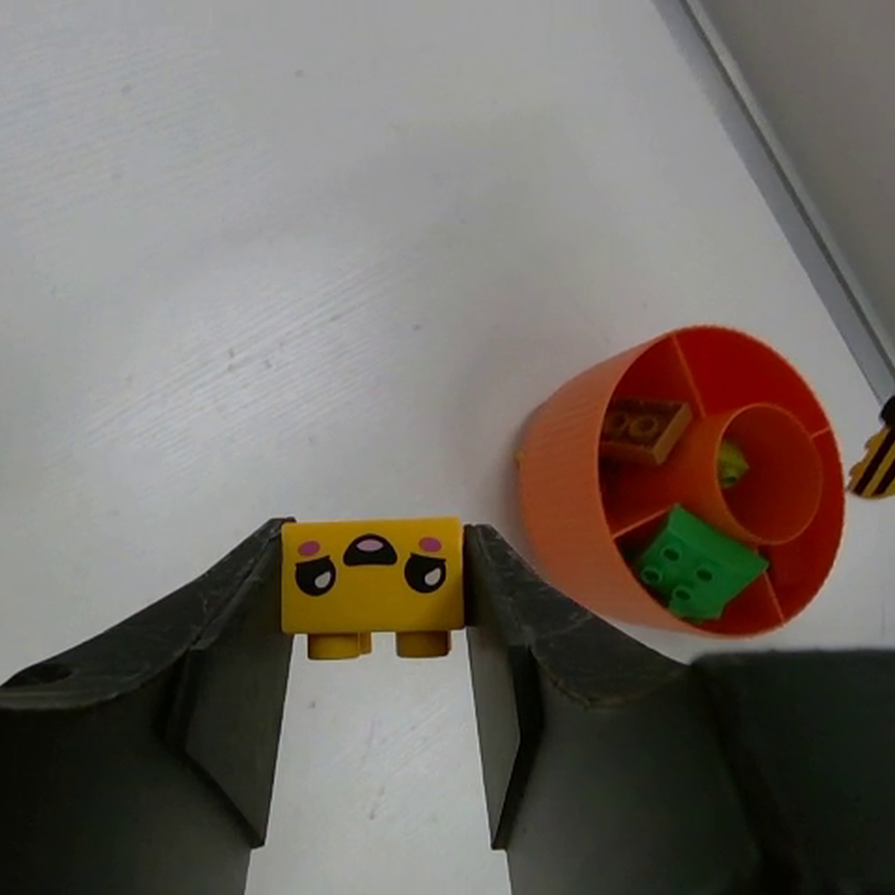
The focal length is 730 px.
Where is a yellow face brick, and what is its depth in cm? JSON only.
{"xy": [373, 580], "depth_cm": 12.7}
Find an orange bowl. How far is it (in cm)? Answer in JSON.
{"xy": [554, 476], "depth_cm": 34.6}
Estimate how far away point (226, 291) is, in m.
0.368
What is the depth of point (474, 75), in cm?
43.5
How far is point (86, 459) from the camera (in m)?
0.336
